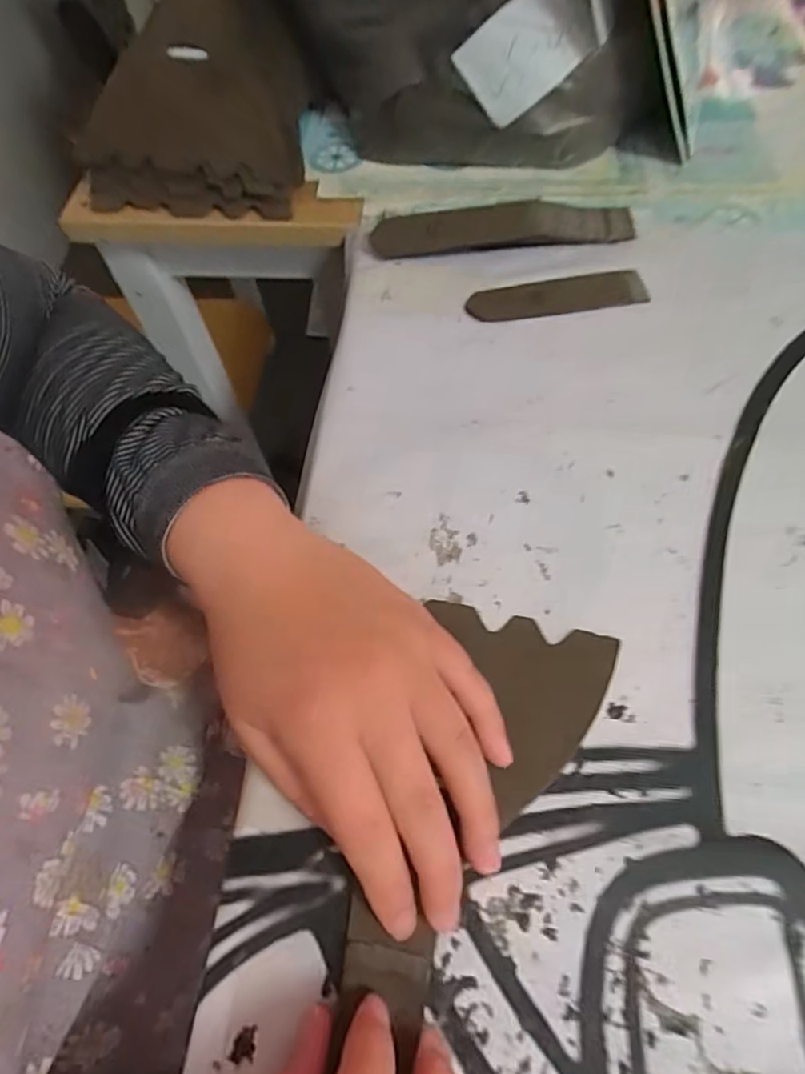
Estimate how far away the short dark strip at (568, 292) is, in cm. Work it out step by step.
Edges: (464, 311), (644, 284)
Actual size: about 11.1 cm
Apparent size = sqrt((644 - 464)^2 + (311 - 284)^2) = 182 px
Focal length: about 590 px
Depth = focal length * actual size / apparent size = 590 * 11.1 / 182 = 36.0 cm
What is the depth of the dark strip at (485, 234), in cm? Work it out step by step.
Edges: (367, 238), (632, 218)
Actual size: about 17.0 cm
Apparent size = sqrt((632 - 367)^2 + (238 - 218)^2) = 266 px
Depth = focal length * actual size / apparent size = 590 * 17.0 / 266 = 37.7 cm
